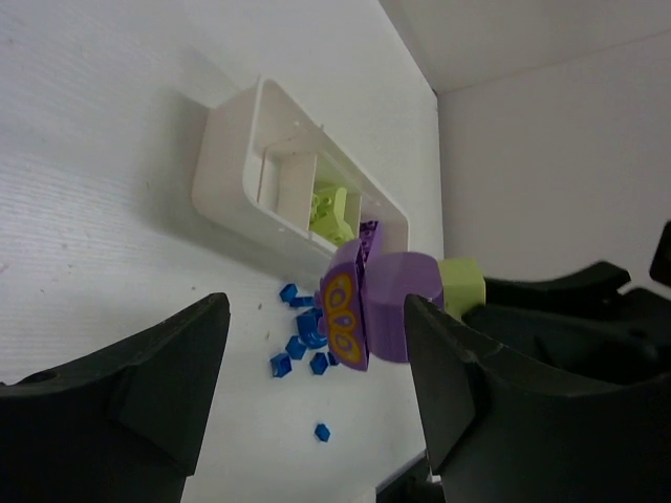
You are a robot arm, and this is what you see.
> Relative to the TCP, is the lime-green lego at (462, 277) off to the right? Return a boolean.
true
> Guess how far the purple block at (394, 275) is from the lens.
19.8 cm
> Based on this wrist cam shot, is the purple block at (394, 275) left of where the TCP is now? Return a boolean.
false
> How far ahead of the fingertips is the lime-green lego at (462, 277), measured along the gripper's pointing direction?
3.4 cm
